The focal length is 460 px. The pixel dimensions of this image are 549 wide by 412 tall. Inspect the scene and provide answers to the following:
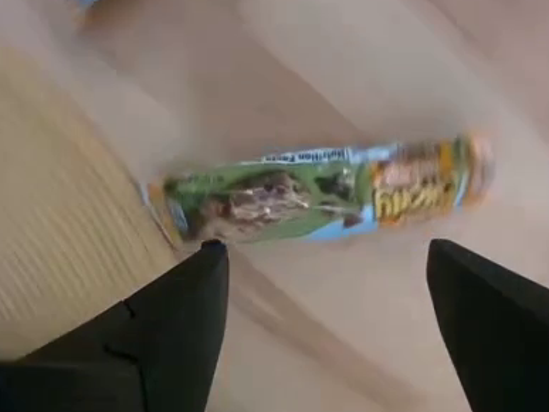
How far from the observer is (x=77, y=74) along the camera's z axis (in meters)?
0.180

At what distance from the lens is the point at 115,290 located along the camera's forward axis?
213 millimetres

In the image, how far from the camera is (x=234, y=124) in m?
0.181

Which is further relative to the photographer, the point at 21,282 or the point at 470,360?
the point at 21,282

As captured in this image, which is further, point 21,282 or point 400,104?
point 21,282

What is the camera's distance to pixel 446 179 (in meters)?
0.162

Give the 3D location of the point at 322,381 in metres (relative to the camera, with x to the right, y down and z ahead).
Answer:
(0.023, 0.083, 0.222)

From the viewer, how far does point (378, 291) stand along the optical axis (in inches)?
7.96

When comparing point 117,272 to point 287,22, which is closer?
point 287,22

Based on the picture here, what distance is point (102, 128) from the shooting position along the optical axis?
0.187 metres

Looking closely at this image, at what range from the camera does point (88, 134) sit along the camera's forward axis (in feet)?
0.613

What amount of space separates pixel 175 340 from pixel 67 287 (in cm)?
16.6

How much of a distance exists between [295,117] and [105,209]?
89 mm

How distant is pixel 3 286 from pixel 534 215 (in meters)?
0.234

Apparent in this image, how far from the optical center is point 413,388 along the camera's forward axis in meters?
0.219

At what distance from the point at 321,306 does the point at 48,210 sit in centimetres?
12.5

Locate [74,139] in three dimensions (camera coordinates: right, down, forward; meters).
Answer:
(-0.080, -0.027, 0.188)

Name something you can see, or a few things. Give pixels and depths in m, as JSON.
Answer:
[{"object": "bar", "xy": [326, 196], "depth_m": 0.164}]
